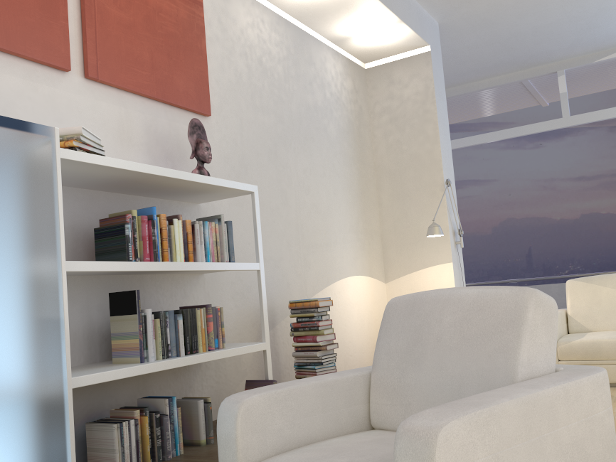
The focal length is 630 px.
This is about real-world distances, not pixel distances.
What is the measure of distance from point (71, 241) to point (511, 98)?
25.0 feet

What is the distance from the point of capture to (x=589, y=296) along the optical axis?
17.9ft

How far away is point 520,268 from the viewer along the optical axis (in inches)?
511

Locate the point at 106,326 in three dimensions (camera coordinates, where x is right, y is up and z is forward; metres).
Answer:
(-1.04, -0.49, 3.24)

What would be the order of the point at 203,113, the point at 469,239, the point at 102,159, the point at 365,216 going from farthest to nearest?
the point at 469,239 > the point at 365,216 > the point at 203,113 > the point at 102,159

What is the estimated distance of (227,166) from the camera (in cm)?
431

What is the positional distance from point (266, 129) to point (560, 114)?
1107 cm

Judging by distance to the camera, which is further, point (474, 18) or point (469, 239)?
point (469, 239)

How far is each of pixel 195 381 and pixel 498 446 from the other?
2.56 metres

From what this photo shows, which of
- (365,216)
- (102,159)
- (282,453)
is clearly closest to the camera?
(282,453)

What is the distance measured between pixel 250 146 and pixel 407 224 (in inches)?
89.1

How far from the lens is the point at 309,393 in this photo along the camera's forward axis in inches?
84.3

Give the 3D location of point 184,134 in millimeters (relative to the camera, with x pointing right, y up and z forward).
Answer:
(-774, 604, 3966)

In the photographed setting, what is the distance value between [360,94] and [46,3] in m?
3.77

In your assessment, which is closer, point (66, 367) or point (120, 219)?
point (66, 367)

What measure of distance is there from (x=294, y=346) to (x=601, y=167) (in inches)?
448

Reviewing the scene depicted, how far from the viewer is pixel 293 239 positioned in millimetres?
4932

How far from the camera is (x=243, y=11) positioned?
4.73m

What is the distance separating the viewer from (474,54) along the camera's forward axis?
7562mm

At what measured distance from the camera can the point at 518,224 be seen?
13069 millimetres

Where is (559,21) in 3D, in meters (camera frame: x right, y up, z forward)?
(2.69, 2.24, 6.81)

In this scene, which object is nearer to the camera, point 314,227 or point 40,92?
point 40,92

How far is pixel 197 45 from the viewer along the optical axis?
413 centimetres
